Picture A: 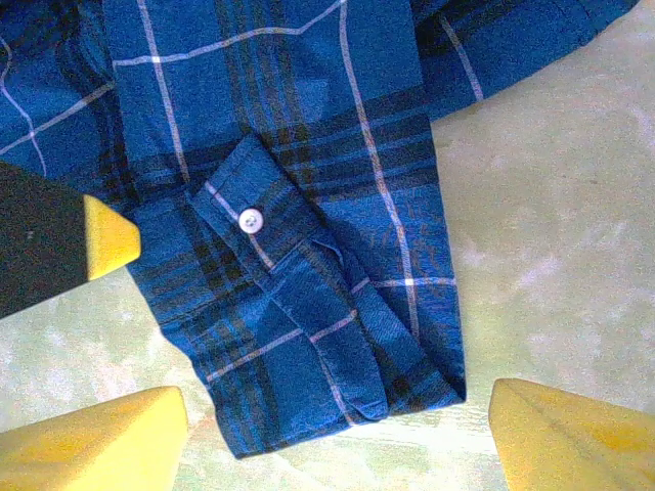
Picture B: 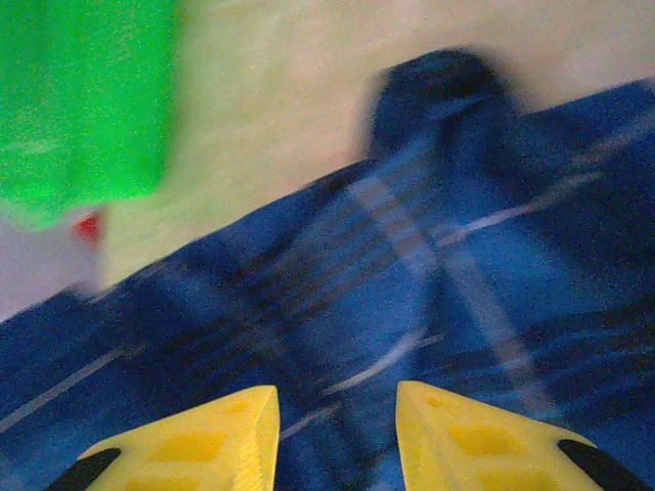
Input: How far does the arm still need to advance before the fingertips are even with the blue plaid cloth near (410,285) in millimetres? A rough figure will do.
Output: 82
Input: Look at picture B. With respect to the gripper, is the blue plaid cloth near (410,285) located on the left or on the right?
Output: right
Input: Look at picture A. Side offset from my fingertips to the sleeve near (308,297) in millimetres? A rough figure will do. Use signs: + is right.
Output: -12
